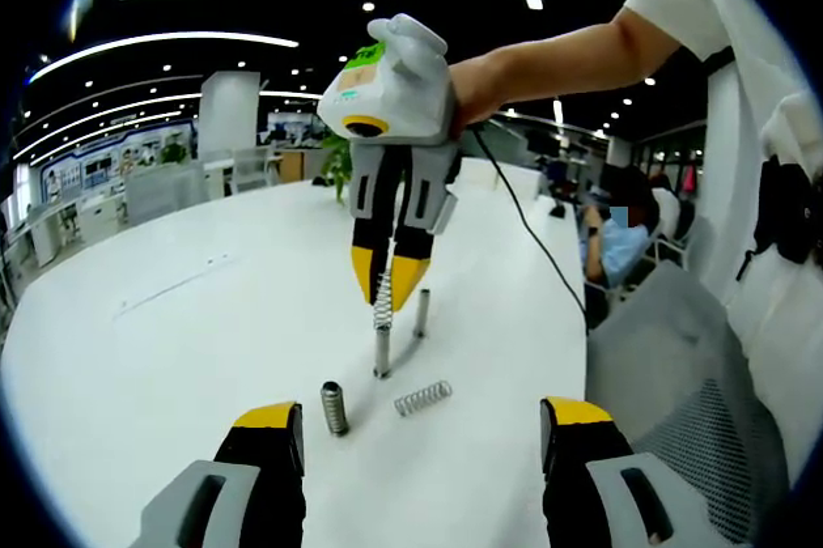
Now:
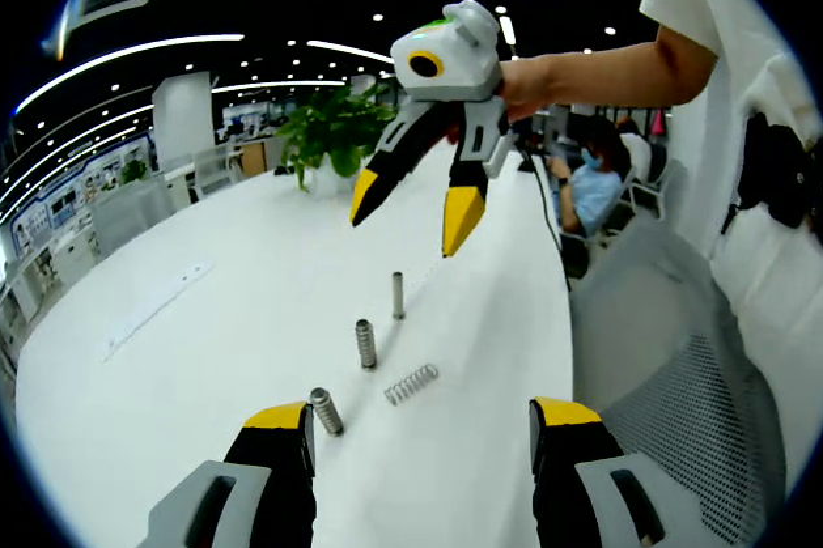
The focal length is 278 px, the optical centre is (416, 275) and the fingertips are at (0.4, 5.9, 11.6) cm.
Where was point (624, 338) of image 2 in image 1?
[637, 380]
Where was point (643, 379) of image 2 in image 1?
[654, 422]
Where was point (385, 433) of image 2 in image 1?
[391, 442]
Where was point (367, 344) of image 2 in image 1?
[384, 351]
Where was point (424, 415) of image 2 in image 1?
[433, 430]
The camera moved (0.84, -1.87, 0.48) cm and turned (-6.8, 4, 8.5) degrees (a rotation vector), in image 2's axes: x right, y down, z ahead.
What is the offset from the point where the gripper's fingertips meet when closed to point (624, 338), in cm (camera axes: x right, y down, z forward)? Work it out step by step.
Match in image 1: (637, 380)
Lens distortion: too large to triangulate
Estimated depth ≈ 24.2 cm
Right of the camera ≈ 23.4 cm
Down from the camera ≈ 7.0 cm
From the fingertips = (right, down, depth) - fingertips = (23.4, 7.0, 24.2) - (0.4, 5.9, 11.6) = (23.0, 1.1, 12.6) cm
Between the fingers? no
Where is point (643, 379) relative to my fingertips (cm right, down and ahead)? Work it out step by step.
Match in image 1: (654, 422)
Lens distortion: too large to triangulate
Estimated depth ≈ 19.2 cm
Right of the camera ≈ 22.4 cm
Down from the camera ≈ 10.4 cm
From the fingertips = (right, down, depth) - fingertips = (22.4, 10.4, 19.2) - (0.4, 5.9, 11.6) = (22.0, 4.5, 7.6) cm
Between the fingers? no
